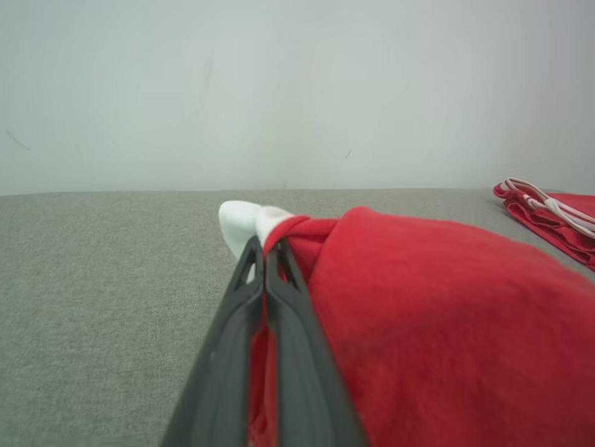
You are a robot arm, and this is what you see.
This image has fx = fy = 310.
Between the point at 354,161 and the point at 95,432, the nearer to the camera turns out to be the point at 95,432.
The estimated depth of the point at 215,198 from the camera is 358mm.
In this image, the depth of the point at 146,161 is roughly 470mm.
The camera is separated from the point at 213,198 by 361mm.
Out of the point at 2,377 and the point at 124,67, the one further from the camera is the point at 124,67.
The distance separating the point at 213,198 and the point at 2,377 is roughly 252mm.
